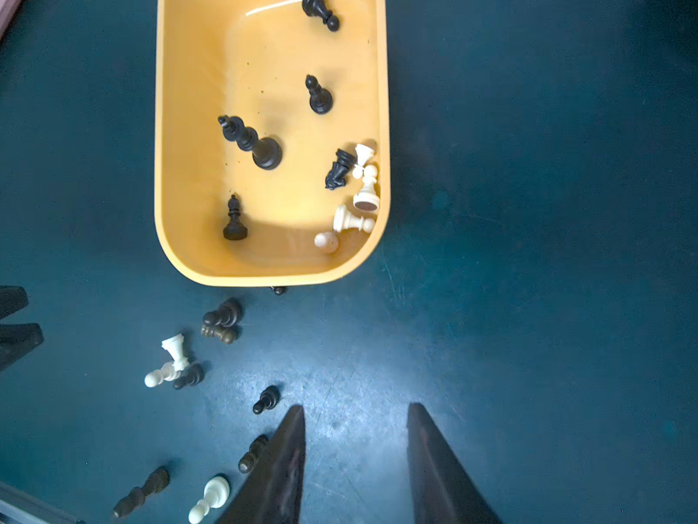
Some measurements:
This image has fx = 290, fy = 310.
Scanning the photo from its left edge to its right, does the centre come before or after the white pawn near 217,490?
after
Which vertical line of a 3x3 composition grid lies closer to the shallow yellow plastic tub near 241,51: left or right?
left
